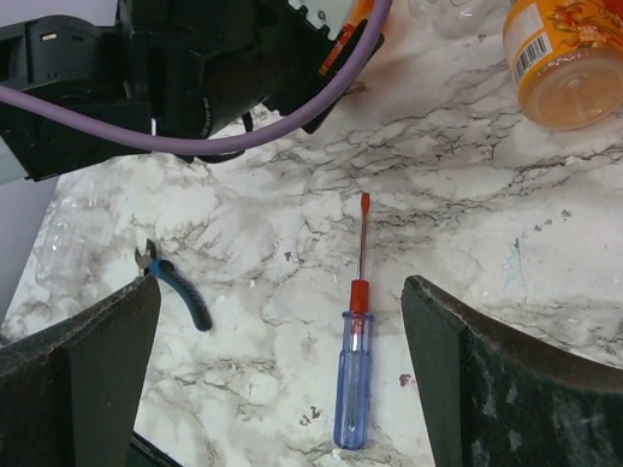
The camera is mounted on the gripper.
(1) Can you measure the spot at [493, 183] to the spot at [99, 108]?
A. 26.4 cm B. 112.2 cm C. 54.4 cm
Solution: A.
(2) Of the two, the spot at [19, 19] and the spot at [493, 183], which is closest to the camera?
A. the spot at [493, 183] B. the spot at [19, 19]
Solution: A.
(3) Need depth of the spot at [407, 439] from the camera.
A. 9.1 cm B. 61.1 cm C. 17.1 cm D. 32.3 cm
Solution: D.
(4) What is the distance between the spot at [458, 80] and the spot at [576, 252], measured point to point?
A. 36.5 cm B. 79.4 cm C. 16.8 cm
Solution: C.
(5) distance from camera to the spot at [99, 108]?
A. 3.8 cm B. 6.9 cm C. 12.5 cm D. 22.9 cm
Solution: D.
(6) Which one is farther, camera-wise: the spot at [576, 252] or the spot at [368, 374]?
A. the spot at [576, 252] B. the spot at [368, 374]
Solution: B.
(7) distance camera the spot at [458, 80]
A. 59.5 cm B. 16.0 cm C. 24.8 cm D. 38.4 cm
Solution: D.
